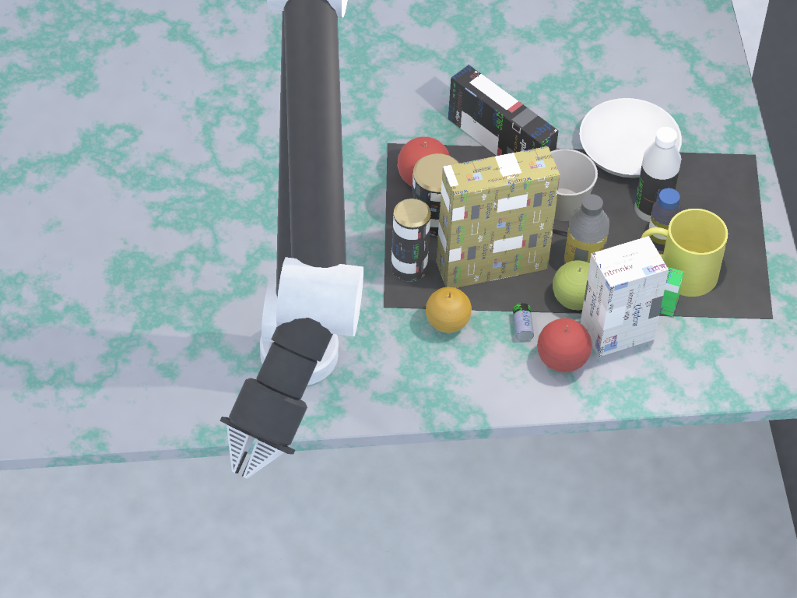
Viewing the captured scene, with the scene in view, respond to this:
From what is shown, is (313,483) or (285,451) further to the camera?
(313,483)

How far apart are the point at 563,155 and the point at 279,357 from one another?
0.88 meters

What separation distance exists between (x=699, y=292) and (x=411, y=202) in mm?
448

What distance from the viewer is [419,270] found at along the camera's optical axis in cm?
335.8

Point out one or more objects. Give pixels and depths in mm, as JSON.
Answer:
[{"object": "box", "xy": [496, 116], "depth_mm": 3466}]

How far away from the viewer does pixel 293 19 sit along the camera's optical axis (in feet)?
9.15

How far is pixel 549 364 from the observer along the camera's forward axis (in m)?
3.25

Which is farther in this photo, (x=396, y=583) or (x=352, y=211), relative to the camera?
(x=396, y=583)

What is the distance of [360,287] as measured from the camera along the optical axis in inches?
107.89

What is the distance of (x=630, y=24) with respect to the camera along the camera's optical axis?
3711mm

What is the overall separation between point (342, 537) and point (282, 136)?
1.25m

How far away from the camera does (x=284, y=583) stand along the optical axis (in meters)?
4.00

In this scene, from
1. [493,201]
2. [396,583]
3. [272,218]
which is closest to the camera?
[493,201]

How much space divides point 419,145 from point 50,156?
22.26 inches

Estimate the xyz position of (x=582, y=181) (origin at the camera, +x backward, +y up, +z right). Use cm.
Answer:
(-346.1, 17.6, 27.7)

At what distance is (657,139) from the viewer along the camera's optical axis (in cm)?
334.2

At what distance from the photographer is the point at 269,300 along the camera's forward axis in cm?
317.7

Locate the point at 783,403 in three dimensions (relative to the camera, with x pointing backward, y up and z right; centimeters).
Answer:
(-326.6, -14.9, 54.6)
